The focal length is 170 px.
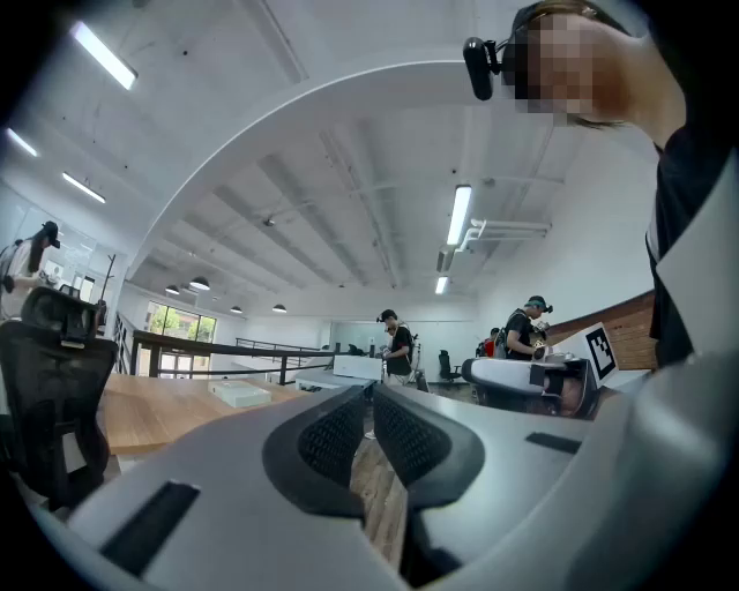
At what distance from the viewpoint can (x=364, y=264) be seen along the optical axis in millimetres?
5760

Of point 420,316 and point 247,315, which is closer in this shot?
point 420,316

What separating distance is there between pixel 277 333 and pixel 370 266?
5084mm

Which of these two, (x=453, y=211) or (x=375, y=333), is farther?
(x=375, y=333)

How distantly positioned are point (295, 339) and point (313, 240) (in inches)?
176.93

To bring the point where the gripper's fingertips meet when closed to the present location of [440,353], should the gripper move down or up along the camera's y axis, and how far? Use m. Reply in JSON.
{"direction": "down", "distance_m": 1.776}

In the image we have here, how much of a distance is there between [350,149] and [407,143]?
29.82 inches

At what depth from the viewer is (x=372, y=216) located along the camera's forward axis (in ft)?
10.104

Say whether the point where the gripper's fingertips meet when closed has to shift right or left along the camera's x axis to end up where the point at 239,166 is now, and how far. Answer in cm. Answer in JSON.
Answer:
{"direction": "left", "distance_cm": 91.5}

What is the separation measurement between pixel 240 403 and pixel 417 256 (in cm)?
472.4

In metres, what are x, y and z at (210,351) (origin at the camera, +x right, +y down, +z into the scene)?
(-1.298, 0.432, 1.131)

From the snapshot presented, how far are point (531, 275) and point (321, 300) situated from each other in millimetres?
7078

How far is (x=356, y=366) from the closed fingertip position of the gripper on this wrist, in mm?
2224

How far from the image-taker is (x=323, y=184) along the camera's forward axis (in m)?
2.723

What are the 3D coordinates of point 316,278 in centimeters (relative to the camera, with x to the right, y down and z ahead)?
(-217.3, -85.7, 722.4)

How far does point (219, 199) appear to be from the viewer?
2.720 meters

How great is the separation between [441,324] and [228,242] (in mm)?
7492

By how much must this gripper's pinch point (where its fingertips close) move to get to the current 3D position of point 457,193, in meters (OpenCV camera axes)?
(1.104, -1.376, 1.757)

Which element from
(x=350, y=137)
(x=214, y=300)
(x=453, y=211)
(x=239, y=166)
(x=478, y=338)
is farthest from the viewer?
(x=214, y=300)

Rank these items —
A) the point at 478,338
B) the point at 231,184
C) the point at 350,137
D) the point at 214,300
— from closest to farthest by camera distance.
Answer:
the point at 350,137, the point at 231,184, the point at 478,338, the point at 214,300

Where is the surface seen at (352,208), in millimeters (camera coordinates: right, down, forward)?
(-318, -1829, 3303)

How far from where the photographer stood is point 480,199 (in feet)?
8.058

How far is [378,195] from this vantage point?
109.83 inches

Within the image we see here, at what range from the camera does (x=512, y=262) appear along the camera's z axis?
3465mm

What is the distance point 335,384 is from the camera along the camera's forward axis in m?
1.734

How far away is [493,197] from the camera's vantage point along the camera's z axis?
236.9cm

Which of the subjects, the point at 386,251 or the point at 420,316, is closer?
the point at 386,251
